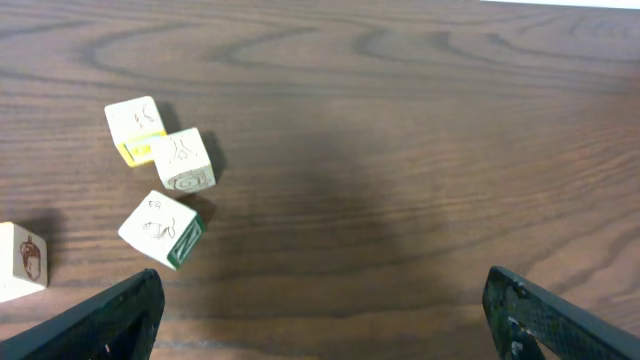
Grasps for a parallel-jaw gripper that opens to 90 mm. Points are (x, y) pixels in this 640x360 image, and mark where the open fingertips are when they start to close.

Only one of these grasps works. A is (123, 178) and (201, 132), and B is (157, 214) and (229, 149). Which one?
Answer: A

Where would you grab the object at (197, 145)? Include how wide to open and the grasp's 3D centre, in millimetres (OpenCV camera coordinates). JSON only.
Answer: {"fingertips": [[109, 198], [211, 119]], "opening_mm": 85, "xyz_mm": [-102, -15, 217]}

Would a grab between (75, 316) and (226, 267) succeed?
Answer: No

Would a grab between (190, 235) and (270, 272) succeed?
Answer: No

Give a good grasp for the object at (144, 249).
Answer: [[109, 254], [222, 214]]

